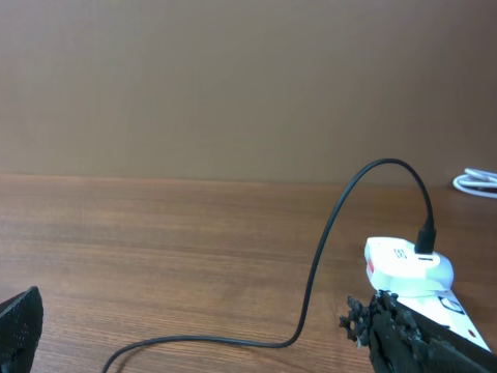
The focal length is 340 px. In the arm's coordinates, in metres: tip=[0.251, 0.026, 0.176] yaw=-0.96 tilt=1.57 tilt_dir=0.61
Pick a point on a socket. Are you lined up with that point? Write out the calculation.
Socket: at (407, 262)
Where the gripper would land if it went straight down: below the image
Gap right in the image ≈ 0.180 m
Gap up in the image ≈ 0.177 m
Image right, in the arm's axes = (cos(yaw), sin(yaw)) = (cos(-0.96), sin(-0.96)) = (0.574, -0.819)
Image up, in the arm's axes = (-sin(yaw), cos(yaw)) = (0.819, 0.574)
Move = gap right × image right + gap up × image up = 0.180 × (0.574, -0.819) + 0.177 × (0.819, 0.574) = (0.248, -0.046) m
Target = tip + move = (0.251, 0.026) + (0.248, -0.046) = (0.499, -0.020) m
Distance to move = √(0.248² + (-0.046)²) = 0.252 m
Lined up (within 0.02 m)? 0.252 ≥ 0.02, so no
